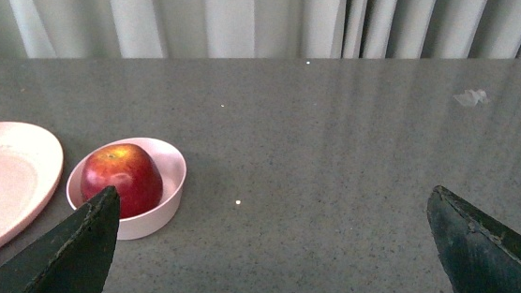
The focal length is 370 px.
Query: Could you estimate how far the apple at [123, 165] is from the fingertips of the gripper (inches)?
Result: 11.1
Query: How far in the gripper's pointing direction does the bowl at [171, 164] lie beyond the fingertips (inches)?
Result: 10.2
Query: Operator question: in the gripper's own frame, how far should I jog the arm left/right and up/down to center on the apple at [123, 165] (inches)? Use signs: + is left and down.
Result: +4.8, +5.9
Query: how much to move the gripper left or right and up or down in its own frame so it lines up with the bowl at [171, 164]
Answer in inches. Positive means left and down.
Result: +3.5, +7.5
